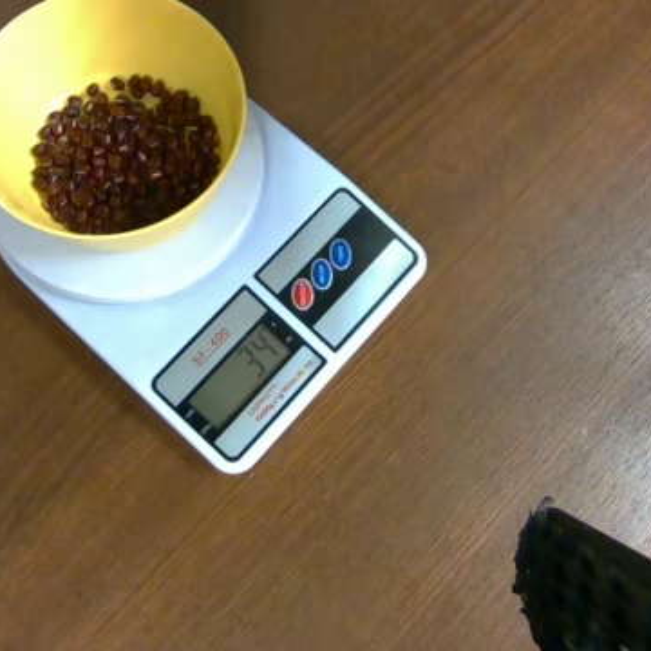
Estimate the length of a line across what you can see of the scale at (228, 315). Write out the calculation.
Real size ≈ 15.1 cm
Edges: (96, 351), (294, 134)
Size in pixels = √((294 - 96)² + (351 - 134)²) = 294 px
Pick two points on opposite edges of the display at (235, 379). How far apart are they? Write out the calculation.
Real size ≈ 5.2 cm
Edges: (202, 415), (276, 338)
Size in pixels = √((276 - 202)² + (415 - 338)²) = 107 px
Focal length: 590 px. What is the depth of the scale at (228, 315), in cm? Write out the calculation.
Distance = focal length × real size / size in pixels = 590 × 15.1 / 294 = 30.3 cm
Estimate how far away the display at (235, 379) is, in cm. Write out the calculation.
Distance = focal length × real size / size in pixels = 590 × 5.2 / 107 = 28.7 cm
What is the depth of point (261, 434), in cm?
28.1
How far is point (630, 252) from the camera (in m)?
0.320
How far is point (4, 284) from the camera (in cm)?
31.5
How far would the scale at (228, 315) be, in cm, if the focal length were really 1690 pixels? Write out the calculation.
Distance = focal length × real size / size in pixels = 1690 × 15.1 / 294 = 86.8 cm
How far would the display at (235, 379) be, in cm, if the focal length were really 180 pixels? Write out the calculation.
Distance = focal length × real size / size in pixels = 180 × 5.2 / 107 = 8.7 cm
